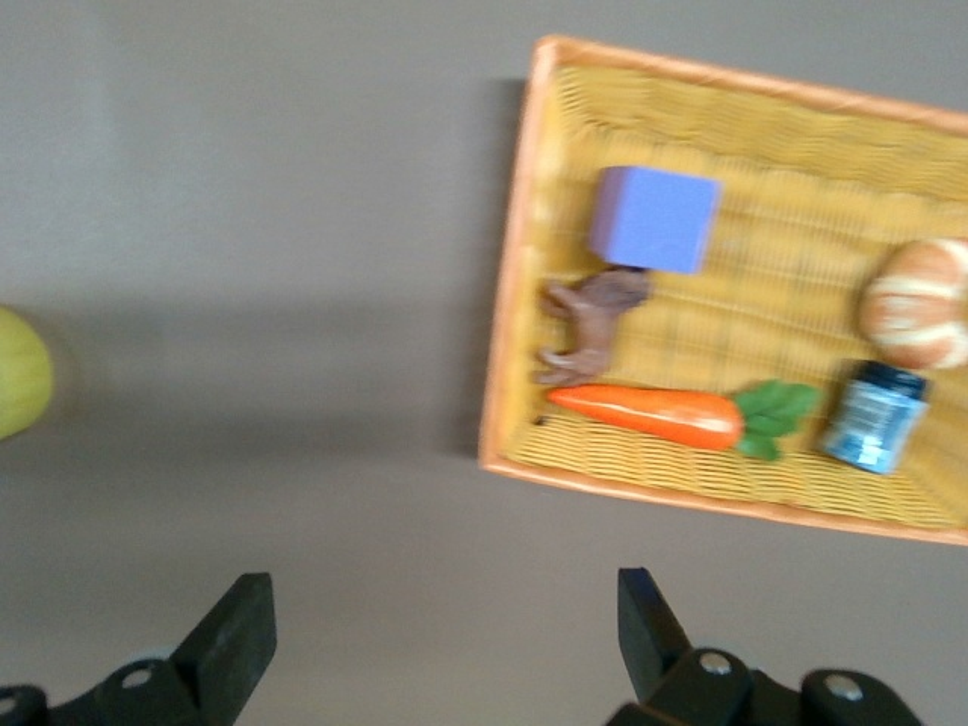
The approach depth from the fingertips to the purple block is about 8.8 inches.
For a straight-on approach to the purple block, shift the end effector 4.7 inches to the right and 5.1 inches up.
